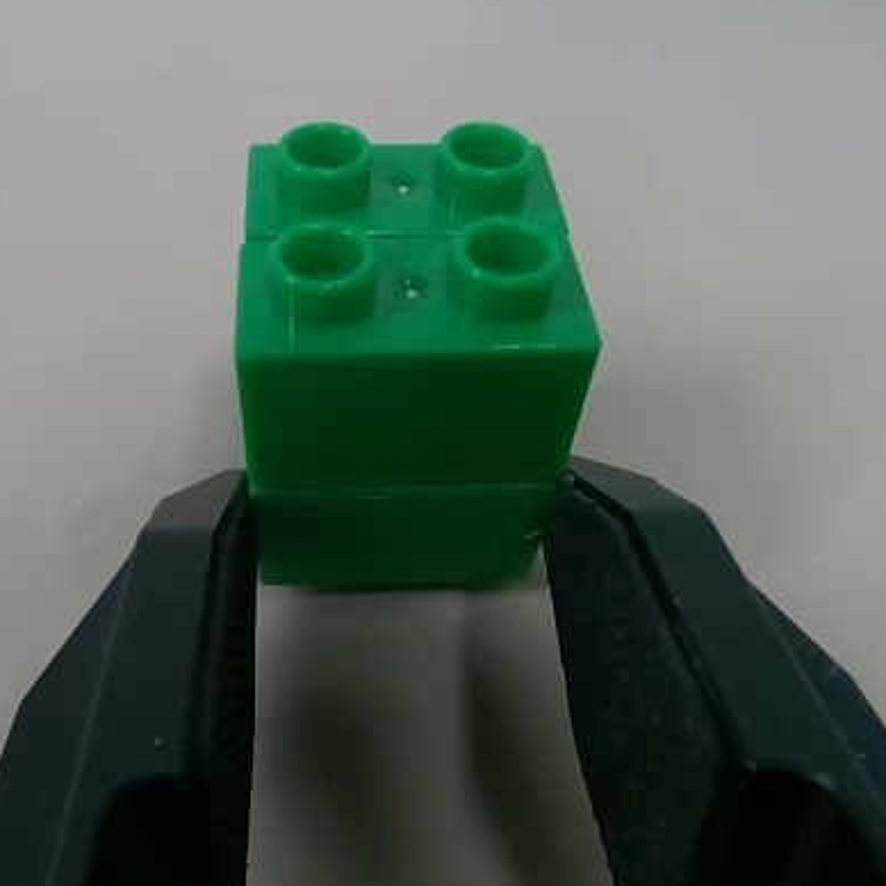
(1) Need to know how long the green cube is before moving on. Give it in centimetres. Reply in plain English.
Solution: around 5.1 centimeters
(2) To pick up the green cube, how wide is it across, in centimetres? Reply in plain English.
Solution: The green cube: about 3.2 centimeters.
